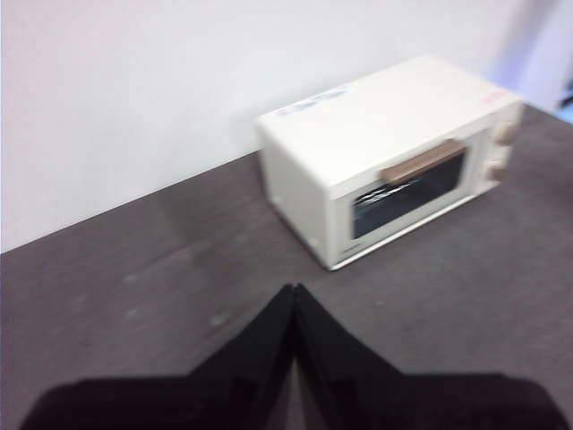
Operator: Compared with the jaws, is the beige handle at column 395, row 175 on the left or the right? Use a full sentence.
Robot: To bring the tool in line with the beige handle at column 395, row 175, nudge it right.
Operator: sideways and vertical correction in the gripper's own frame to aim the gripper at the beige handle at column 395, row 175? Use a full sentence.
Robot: The in-plane displacement from the gripper axis to the beige handle at column 395, row 175 amounts to 13.2 cm right and 6.5 cm down.
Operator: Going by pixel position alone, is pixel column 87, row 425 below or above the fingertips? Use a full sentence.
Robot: Pixel column 87, row 425 appears below the fingertips in the picture.
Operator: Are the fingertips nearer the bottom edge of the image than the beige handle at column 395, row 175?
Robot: Yes.
